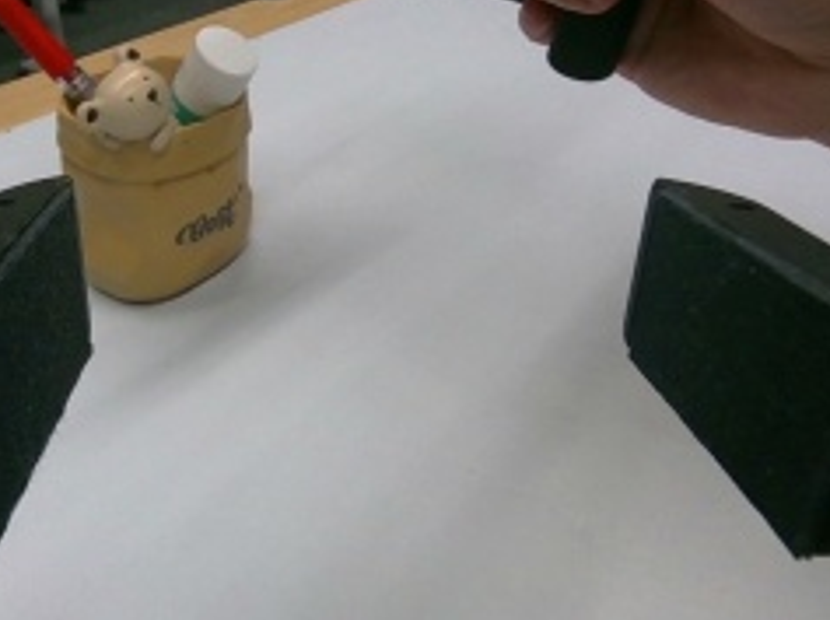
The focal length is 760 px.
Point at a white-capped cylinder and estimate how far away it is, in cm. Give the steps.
Pixel: (218, 64)
Edge pixels: (191, 122), (234, 34)
Apparent size = √((234 − 191)² + (122 − 34)²) = 98 px
Real size ≈ 3.8 cm
Distance = focal length × real size ÷ apparent size = 760 × 3.8 ÷ 98 = 29.5 cm
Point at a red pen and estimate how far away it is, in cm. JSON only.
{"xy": [1, 5], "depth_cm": 27.8}
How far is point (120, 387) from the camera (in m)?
0.29
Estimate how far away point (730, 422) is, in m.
0.09
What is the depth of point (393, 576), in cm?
22.8
